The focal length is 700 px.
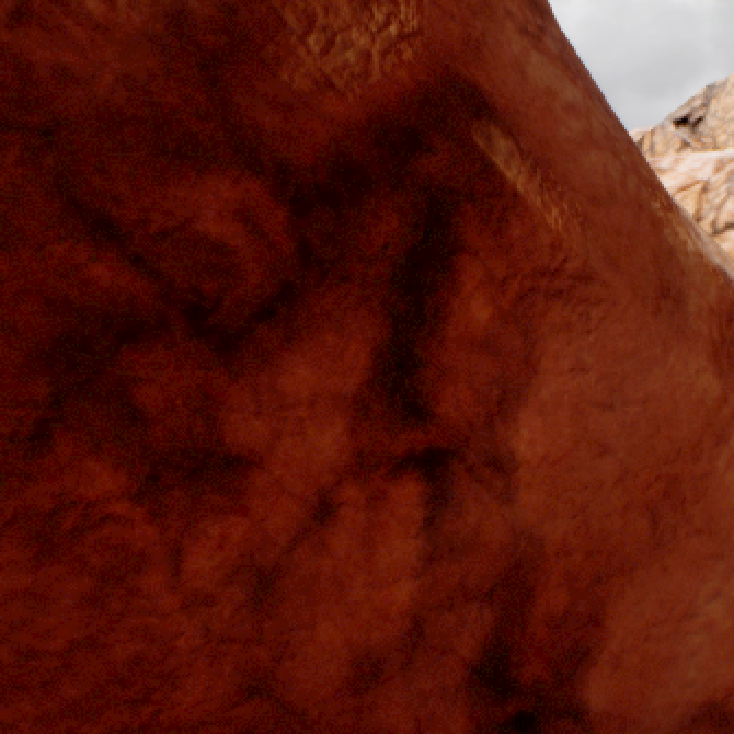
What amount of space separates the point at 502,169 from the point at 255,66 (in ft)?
3.44

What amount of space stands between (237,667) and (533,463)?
5.03 feet

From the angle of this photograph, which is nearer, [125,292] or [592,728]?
[125,292]

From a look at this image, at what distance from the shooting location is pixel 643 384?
3.41 m

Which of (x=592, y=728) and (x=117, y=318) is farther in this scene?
(x=592, y=728)

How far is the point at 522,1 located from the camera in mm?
3686

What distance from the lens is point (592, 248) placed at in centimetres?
325

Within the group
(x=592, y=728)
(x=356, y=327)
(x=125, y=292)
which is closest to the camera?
(x=125, y=292)

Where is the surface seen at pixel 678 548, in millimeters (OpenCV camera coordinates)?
(1728, 1014, 3611)

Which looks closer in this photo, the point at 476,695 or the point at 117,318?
the point at 117,318

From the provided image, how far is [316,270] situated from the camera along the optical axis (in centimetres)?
284

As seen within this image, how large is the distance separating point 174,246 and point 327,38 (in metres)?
1.00

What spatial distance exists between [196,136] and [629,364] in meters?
2.17

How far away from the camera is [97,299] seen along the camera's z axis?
8.69 ft

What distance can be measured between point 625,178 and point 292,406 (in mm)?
2187

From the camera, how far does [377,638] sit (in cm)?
308

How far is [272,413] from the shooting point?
2837mm

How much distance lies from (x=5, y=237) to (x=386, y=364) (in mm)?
1365

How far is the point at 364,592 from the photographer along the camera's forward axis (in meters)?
3.04

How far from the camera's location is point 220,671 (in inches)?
113

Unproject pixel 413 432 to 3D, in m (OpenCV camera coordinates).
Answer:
(0.21, 0.29, 3.02)

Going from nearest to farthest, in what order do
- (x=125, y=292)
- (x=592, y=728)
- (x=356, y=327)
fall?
(x=125, y=292) → (x=356, y=327) → (x=592, y=728)

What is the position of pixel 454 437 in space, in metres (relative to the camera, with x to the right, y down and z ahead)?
(0.40, 0.32, 3.08)
